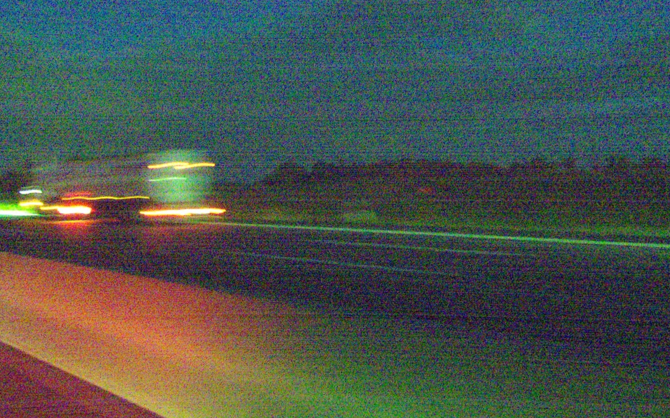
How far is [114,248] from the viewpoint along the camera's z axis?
14.0 meters

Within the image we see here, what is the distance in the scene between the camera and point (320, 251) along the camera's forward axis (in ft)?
43.8

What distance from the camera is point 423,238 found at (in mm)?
16192

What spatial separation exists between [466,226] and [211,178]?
428 inches

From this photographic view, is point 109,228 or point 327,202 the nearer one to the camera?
point 109,228

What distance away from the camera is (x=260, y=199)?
35.1 m

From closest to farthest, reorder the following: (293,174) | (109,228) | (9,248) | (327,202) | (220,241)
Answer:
(9,248) → (220,241) → (109,228) → (327,202) → (293,174)

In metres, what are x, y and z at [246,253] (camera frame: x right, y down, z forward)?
(-2.20, 1.08, 12.64)

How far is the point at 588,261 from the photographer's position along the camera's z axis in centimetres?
1133

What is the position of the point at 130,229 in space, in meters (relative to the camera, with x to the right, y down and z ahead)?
(-8.65, 0.84, 21.09)

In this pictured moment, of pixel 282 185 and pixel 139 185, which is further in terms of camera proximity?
pixel 282 185

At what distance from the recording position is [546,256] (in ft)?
39.7

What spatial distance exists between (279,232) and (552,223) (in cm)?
1182

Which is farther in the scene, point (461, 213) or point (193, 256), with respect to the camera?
point (461, 213)

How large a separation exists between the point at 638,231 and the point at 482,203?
8.89 m

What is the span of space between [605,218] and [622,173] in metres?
8.82

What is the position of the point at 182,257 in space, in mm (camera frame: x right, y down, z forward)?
(-3660, 1139, 12090)

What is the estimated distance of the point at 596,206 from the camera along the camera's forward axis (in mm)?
23309

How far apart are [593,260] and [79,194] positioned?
24.6m

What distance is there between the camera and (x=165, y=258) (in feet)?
39.3

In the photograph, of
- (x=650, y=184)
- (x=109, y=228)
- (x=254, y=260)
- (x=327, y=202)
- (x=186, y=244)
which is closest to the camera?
(x=254, y=260)

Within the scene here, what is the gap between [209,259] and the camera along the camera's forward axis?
1195 cm

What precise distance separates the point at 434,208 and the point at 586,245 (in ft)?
43.5
